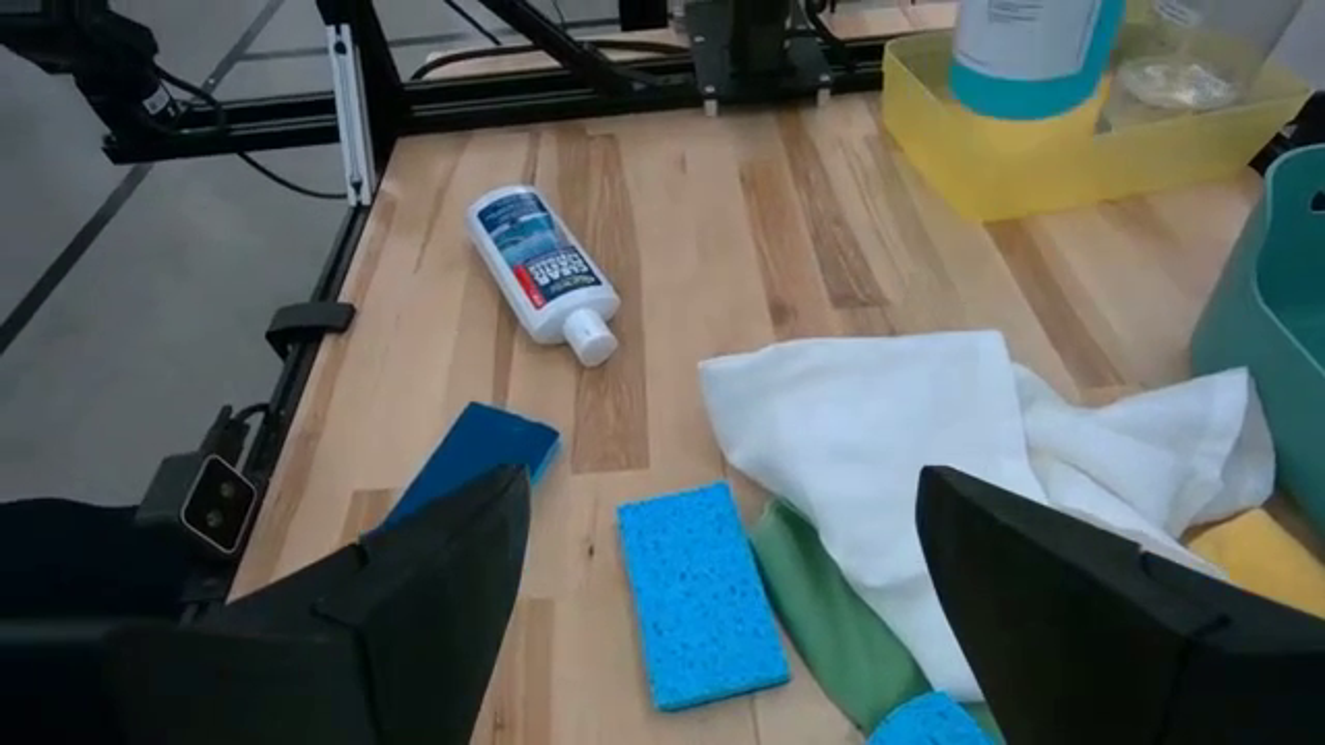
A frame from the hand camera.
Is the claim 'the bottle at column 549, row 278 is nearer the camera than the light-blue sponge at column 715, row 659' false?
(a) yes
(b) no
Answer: a
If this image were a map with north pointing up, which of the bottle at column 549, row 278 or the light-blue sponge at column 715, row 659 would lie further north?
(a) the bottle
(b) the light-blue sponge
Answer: a
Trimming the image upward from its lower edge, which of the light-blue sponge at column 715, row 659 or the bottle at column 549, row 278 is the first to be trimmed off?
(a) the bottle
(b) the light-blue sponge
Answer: b
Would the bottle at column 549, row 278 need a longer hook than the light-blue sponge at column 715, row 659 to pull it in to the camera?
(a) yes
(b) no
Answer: a
